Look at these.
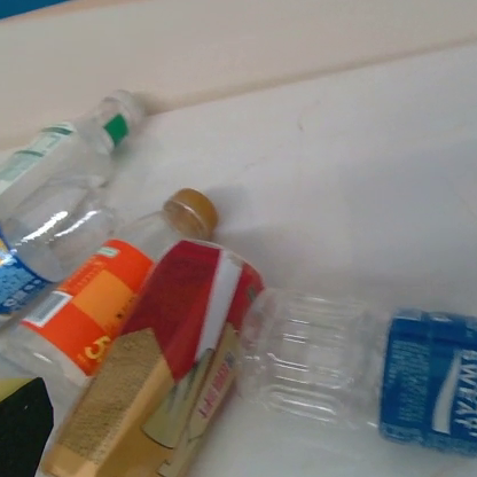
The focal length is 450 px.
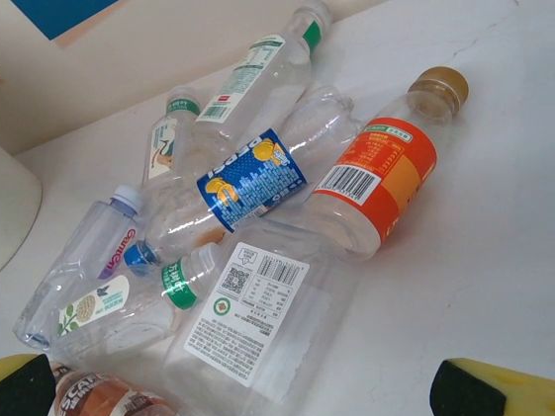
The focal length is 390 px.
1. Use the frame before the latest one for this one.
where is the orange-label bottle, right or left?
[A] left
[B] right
[A] left
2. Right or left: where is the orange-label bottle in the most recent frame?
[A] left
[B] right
[B] right
